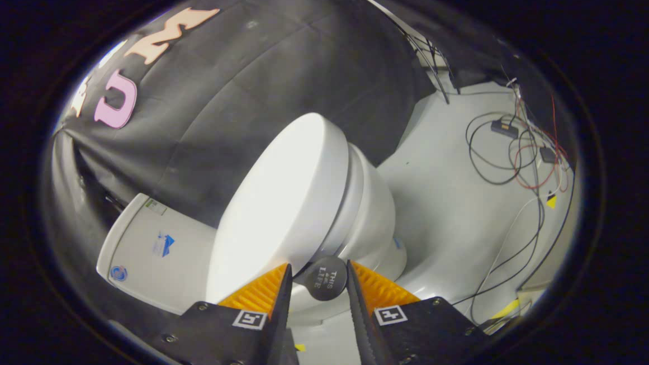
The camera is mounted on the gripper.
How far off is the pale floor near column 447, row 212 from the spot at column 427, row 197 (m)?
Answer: roughly 0.102 meters
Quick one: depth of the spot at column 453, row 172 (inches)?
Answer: roughly 21.1 inches
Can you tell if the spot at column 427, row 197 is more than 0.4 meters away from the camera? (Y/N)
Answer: Y
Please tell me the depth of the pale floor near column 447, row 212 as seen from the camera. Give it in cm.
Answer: roughly 47.3 centimeters
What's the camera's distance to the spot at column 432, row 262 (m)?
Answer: roughly 0.397 meters
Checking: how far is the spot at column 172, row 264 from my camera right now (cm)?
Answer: roughly 26.9 centimeters
